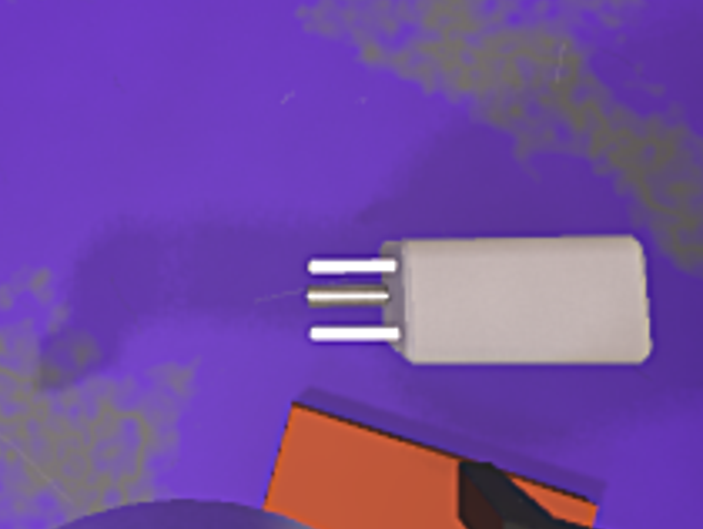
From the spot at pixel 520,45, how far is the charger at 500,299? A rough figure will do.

I get 65 mm.

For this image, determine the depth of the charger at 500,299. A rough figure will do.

I'd say 145 mm.

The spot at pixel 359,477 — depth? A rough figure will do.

Maybe 169 mm.

